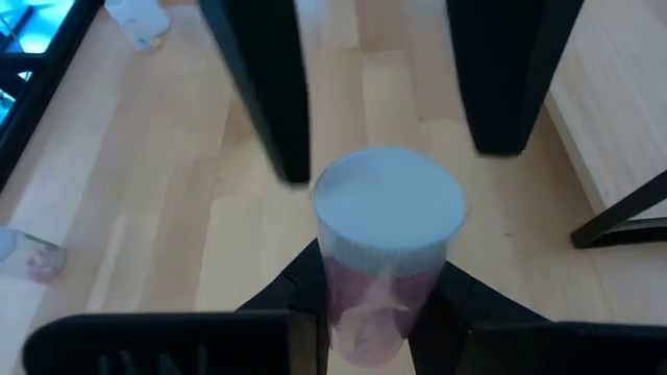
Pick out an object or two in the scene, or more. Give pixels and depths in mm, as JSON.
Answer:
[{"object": "pink medicine bottle", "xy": [380, 261], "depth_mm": 56}]

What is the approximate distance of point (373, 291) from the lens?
0.063 m

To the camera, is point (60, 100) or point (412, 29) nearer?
point (412, 29)

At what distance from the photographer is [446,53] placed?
341 mm

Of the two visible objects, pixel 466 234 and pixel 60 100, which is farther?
pixel 60 100

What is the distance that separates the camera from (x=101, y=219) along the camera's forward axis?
0.311 meters

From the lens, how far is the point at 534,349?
0.125 feet

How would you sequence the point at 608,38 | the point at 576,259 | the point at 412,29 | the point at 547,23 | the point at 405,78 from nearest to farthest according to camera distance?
the point at 547,23 → the point at 576,259 → the point at 608,38 → the point at 405,78 → the point at 412,29

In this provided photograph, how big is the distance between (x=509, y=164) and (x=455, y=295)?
239 mm

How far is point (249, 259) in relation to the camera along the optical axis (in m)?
0.267

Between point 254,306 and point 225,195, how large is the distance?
0.255 m

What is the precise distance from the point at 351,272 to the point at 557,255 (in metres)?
0.227

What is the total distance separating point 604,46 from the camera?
0.254m

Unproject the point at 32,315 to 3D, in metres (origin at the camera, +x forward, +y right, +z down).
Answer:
(0.275, -0.250, 0.103)

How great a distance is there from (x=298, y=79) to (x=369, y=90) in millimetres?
294

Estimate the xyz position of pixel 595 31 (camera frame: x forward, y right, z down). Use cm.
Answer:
(26.2, 20.4, -12.5)

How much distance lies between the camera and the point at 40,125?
1.296 feet

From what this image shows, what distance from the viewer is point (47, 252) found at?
11.13 inches
